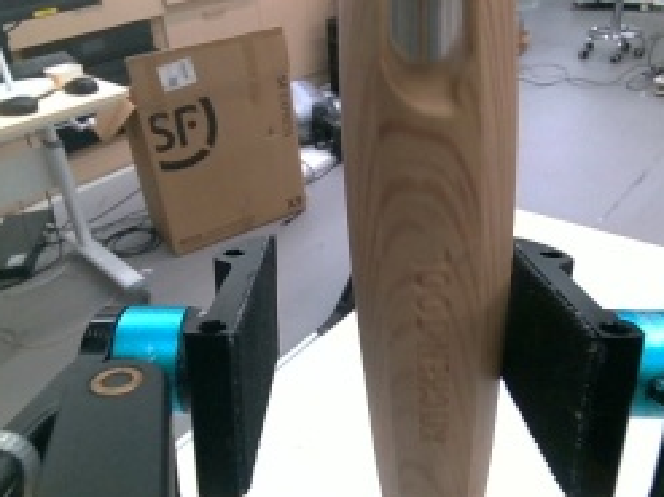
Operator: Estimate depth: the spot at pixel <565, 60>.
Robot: 3.67 m
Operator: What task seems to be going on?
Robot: The gripper seems to be grasping or releasing a wooden kitchen tool between its jaws.
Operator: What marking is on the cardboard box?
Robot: The box has the dark letters "SF" with a curved line around them.
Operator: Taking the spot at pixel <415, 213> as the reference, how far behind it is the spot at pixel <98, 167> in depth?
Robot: 2.52 m
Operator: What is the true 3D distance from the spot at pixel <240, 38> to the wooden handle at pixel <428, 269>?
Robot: 1.87 m
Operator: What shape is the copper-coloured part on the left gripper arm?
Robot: Ring
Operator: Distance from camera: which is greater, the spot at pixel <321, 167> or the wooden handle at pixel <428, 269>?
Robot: The spot at pixel <321, 167>
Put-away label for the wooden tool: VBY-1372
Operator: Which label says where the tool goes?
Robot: The wooden tool goes to the place labelled VBY-1372.
